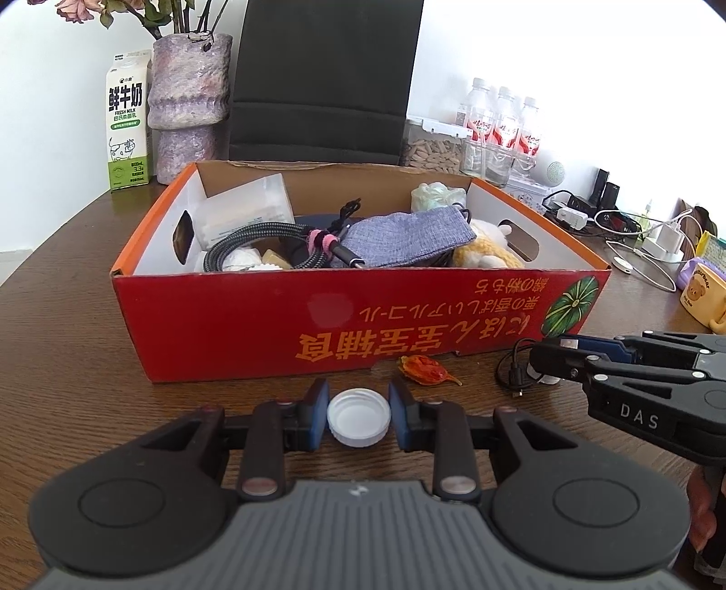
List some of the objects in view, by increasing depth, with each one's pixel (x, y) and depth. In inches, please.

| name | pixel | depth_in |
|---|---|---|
| red cardboard box | [183, 324] | 5.6 |
| dried red chili pepper | [424, 370] | 7.4 |
| black coiled cable | [213, 260] | 9.0 |
| yellow plush toy | [490, 249] | 9.6 |
| blue-gray cloth | [398, 239] | 9.8 |
| translucent plastic container | [264, 199] | 10.6 |
| purple textured vase | [189, 93] | 14.3 |
| milk carton | [129, 144] | 15.9 |
| translucent plastic container | [434, 145] | 19.1 |
| clear plastic bottle | [479, 118] | 20.5 |
| clear plastic bottle | [501, 144] | 21.6 |
| white power adapter | [577, 219] | 21.7 |
| clear plastic bottle | [527, 148] | 22.0 |

